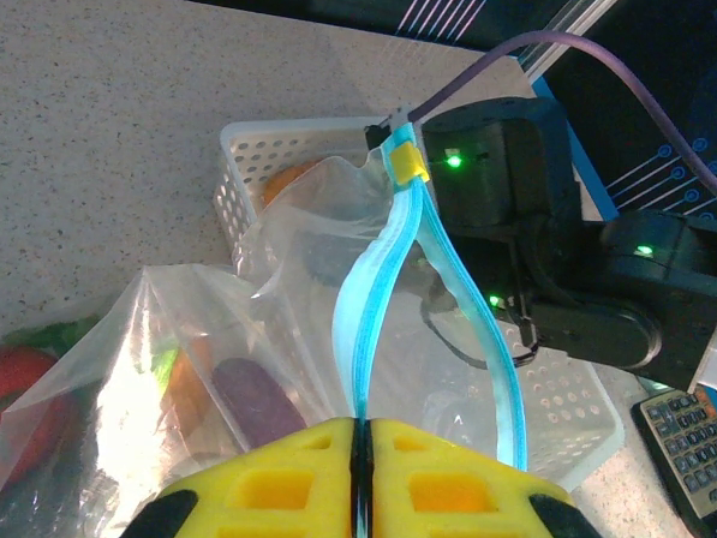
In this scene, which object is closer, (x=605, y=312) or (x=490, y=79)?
(x=605, y=312)

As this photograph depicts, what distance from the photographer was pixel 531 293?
0.771 ft

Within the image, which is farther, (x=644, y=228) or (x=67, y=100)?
(x=67, y=100)

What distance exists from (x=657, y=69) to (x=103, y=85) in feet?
2.318

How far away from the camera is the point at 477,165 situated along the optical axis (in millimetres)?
223

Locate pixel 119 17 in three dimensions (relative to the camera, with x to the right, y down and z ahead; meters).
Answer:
(-0.229, -0.241, 0.442)

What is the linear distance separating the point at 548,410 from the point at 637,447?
0.161 meters

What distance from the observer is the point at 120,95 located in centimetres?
40.8

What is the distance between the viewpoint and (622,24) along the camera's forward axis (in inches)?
27.13

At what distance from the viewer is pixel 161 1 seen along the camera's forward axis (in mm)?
475

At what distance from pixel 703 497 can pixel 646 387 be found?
0.121 metres

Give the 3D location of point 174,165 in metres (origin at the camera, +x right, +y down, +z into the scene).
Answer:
(-0.159, -0.090, 0.403)

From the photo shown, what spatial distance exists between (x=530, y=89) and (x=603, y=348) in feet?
2.105

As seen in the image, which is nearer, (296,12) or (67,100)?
(67,100)

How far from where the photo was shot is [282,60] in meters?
0.519

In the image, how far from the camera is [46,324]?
1.013 ft

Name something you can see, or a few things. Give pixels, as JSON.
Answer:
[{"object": "clear zip-top bag", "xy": [139, 345]}, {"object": "yellow slider", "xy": [406, 161]}]

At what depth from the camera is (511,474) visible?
0.068 metres
